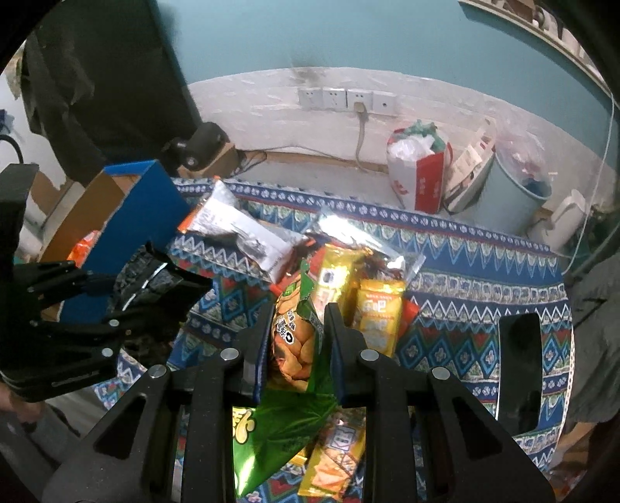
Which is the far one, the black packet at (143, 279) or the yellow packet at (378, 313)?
the yellow packet
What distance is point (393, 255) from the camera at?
25.8 centimetres
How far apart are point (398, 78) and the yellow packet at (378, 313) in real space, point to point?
71.4 centimetres
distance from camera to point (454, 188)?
65.1 centimetres
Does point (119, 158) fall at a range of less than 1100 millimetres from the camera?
yes
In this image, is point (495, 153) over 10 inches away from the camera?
yes
